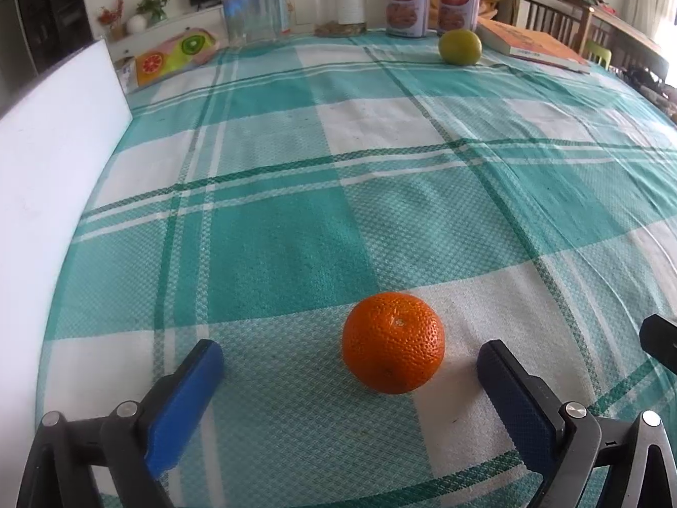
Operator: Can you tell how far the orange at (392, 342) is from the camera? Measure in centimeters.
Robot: I'd say 9 cm.
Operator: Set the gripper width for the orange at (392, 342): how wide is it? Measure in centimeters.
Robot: 3 cm
